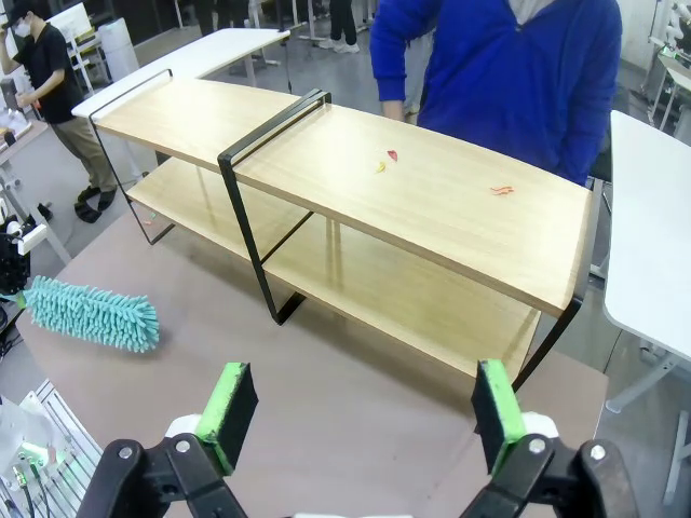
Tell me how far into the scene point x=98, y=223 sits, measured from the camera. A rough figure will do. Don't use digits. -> Two hundred eighteen centimetres.
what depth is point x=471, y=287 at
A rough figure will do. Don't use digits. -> Fifty-eight centimetres.
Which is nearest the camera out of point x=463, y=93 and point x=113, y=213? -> Point x=463, y=93.
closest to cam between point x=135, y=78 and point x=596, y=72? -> Point x=596, y=72.
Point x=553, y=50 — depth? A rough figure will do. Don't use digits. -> Fifty-five centimetres.
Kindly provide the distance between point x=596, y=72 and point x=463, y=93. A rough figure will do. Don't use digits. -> Twenty-seven centimetres.
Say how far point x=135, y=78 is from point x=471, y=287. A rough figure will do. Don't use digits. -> One hundred ninety-one centimetres.
